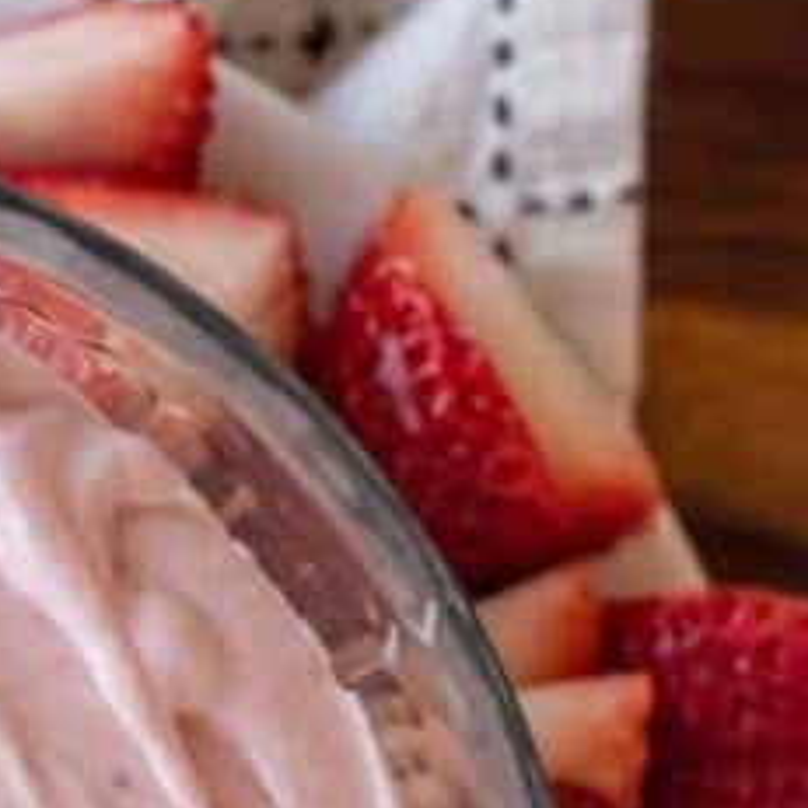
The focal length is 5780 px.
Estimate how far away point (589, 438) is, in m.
0.513
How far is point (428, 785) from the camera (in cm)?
46.7
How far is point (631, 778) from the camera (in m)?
0.507
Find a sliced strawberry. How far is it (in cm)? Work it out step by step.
Location: (477, 404)
Opposite edges: (365, 243), (582, 554)
Size in the image = √((582 − 365)² + (554 − 243)²) = 379 px
Actual size ≈ 3.3 cm
Distance from the camera = focal length × actual size / size in the image = 5780 × 3.3 / 379 = 50.3 cm
